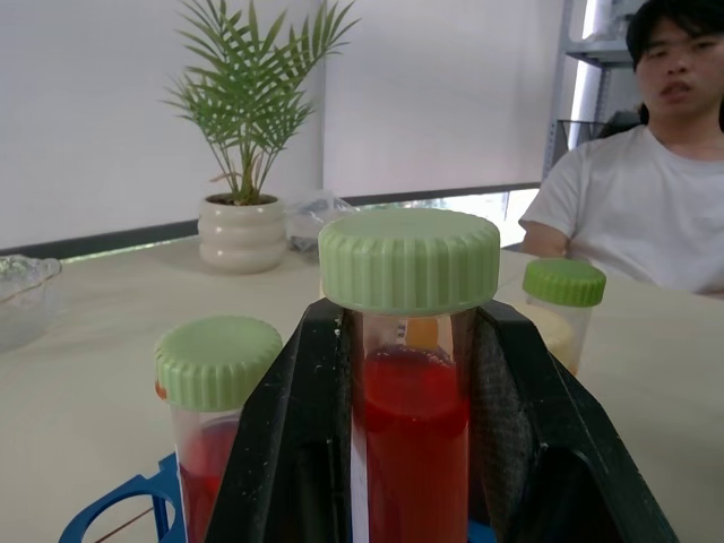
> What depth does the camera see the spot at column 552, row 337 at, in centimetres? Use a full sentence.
The spot at column 552, row 337 is at a depth of 19.6 centimetres.
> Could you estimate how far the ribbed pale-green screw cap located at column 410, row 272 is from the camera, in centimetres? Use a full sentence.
From where the picture was taken, the ribbed pale-green screw cap located at column 410, row 272 is about 6.9 centimetres away.
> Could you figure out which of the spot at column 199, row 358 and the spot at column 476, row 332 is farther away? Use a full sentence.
Comparing the spot at column 476, row 332 and the spot at column 199, row 358, the more distant object is the spot at column 199, row 358.
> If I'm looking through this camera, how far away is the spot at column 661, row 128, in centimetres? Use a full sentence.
The z-distance from the camera to the spot at column 661, row 128 is 86.1 centimetres.
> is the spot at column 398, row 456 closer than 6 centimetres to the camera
No.
